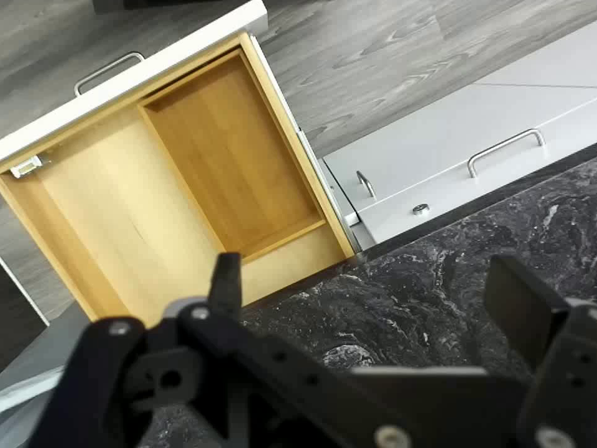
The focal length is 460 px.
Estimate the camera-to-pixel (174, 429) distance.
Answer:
approx. 619 millimeters
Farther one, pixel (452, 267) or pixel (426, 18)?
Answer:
pixel (426, 18)
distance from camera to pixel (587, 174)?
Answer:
approx. 545 millimeters
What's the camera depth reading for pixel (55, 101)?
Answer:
approx. 1365 millimeters
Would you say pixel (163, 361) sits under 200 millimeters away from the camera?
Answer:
yes
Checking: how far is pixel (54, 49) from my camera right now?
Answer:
approx. 1322 millimeters
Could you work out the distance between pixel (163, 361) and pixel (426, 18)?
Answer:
approx. 1400 millimeters
